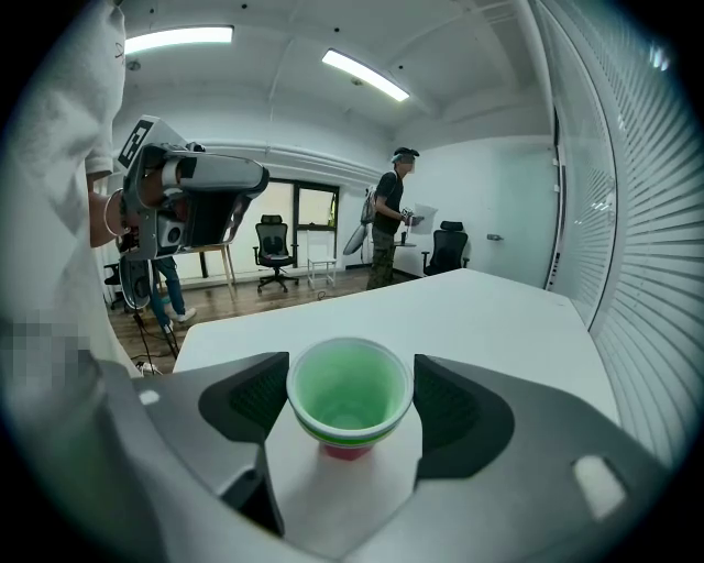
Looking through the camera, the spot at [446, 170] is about 2.44 m away.
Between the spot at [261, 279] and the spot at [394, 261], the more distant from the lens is the spot at [394, 261].
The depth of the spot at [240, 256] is 2.84 m.
